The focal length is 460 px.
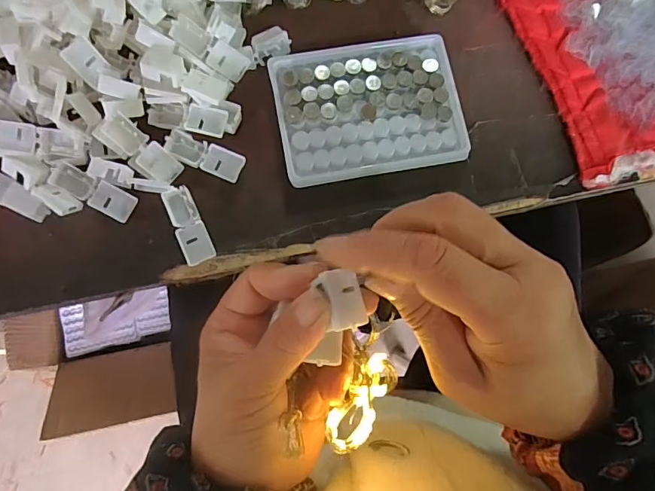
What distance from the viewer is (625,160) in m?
0.345

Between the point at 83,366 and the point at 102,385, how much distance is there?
0.053 m

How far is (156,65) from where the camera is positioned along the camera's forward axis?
0.303 metres

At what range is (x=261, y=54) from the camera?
1.128 feet

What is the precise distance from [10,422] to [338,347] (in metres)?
1.044

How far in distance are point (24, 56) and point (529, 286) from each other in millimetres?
320

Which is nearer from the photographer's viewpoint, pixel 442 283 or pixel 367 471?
pixel 442 283

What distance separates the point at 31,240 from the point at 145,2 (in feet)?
0.574

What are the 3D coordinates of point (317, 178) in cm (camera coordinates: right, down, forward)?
(-0.7, -4.7, 32.1)

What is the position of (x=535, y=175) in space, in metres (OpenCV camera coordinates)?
(0.155, -0.052, 0.344)

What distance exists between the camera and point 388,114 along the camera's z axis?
330 mm

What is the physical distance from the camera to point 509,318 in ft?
0.549

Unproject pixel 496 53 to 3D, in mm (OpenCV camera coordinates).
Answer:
(132, -150, 361)

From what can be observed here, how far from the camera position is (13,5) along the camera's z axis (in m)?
0.280

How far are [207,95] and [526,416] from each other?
269 millimetres

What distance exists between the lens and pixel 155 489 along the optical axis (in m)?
0.214

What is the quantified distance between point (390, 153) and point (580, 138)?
14.7 cm

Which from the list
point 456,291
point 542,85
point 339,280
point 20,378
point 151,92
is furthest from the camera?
point 20,378

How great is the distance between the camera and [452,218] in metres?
0.180

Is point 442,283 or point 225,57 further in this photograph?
point 225,57

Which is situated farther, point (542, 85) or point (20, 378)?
point (20, 378)

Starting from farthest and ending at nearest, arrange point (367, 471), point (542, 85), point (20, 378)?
point (20, 378) > point (542, 85) > point (367, 471)

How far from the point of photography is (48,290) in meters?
0.312
